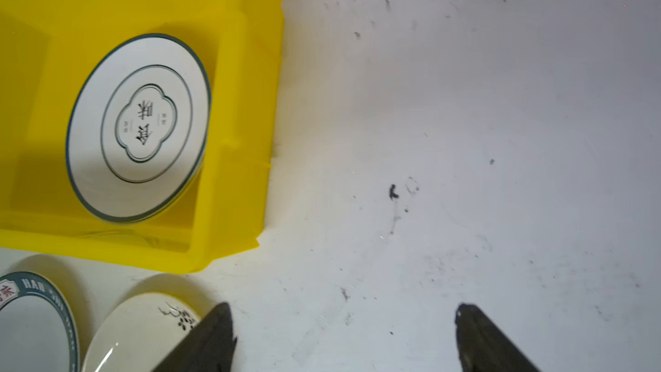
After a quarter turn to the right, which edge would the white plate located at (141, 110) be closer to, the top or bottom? top
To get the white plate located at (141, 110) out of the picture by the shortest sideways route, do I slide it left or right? left
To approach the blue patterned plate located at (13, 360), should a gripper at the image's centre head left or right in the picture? left
